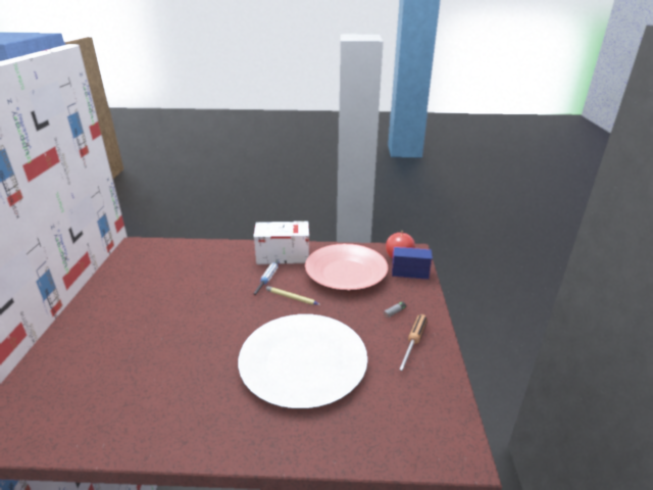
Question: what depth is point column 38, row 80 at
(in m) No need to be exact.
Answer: 0.80 meters.

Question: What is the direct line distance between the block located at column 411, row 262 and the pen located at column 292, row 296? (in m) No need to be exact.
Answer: 0.26 meters.

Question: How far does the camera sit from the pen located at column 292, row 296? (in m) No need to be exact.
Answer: 0.91 meters.

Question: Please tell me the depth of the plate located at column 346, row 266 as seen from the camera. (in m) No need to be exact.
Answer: 1.01 meters.

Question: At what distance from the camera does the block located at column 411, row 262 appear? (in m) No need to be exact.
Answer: 0.96 meters.

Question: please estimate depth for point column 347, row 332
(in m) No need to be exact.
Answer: 0.81 meters.

